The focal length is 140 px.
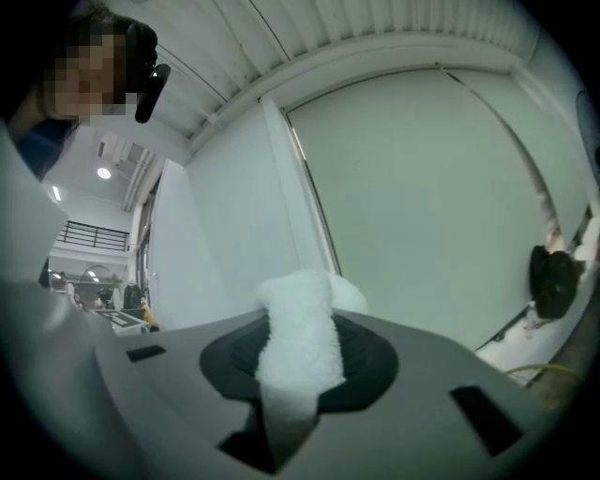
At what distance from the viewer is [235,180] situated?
83.0cm

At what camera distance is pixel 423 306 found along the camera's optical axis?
0.467 meters

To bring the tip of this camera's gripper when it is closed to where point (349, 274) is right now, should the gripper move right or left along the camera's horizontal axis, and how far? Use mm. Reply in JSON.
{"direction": "right", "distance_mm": 234}

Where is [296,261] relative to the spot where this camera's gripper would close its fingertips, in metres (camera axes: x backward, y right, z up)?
(-0.472, -0.006, -0.048)

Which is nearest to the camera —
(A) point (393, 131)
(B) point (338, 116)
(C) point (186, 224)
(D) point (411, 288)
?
(D) point (411, 288)

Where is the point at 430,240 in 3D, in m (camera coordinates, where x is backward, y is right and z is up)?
(-0.506, 0.597, -0.017)

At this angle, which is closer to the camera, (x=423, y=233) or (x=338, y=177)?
(x=423, y=233)

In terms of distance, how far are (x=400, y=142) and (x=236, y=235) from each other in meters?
1.073

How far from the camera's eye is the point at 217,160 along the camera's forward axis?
98.3 cm

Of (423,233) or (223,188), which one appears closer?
(423,233)

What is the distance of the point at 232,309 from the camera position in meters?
0.674

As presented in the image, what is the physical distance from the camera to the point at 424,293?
478 millimetres

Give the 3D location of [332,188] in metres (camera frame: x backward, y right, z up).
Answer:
(-0.717, 0.173, 0.255)

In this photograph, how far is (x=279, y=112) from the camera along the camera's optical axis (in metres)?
0.869

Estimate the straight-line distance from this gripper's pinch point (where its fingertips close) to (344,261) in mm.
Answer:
572

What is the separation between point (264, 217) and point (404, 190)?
0.706m

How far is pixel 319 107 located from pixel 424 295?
138.4 cm

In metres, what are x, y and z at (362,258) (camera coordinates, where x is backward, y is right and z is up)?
(-0.607, 0.285, -0.098)

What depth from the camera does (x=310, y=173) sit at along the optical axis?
779mm

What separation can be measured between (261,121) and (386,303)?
1383 millimetres

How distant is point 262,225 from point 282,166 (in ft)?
1.030

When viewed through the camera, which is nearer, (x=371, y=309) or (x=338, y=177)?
(x=371, y=309)

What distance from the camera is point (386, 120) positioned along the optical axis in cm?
65.0

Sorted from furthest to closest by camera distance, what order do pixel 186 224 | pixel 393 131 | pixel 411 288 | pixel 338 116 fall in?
pixel 186 224, pixel 338 116, pixel 393 131, pixel 411 288

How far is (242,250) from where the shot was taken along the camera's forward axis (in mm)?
706

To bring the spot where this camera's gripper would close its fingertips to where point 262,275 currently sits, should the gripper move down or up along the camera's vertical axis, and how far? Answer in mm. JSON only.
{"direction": "down", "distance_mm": 127}

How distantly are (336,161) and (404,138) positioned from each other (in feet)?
1.450
